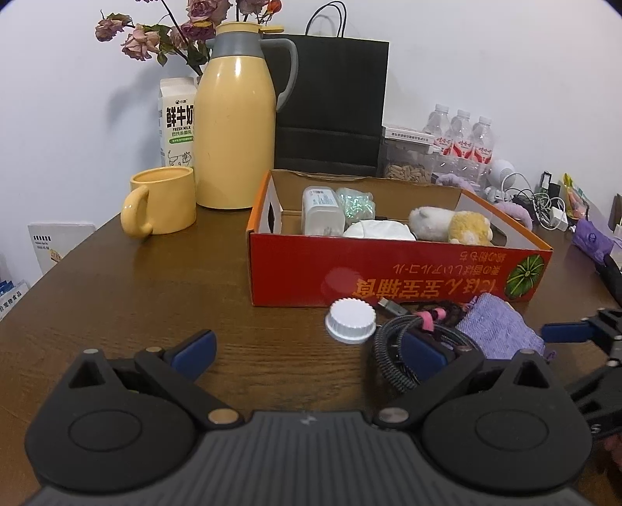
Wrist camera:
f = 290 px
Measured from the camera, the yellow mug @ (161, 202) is 342 mm away.
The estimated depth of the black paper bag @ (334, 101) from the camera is 504 mm.
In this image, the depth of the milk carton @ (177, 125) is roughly 462 mm.
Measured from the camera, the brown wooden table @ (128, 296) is 245 mm away.
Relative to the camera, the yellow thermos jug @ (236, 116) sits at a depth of 386 mm.
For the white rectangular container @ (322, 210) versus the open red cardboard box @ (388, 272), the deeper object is the white rectangular container.
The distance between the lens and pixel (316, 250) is 221 mm.
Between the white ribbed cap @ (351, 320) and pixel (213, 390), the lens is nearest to pixel (213, 390).
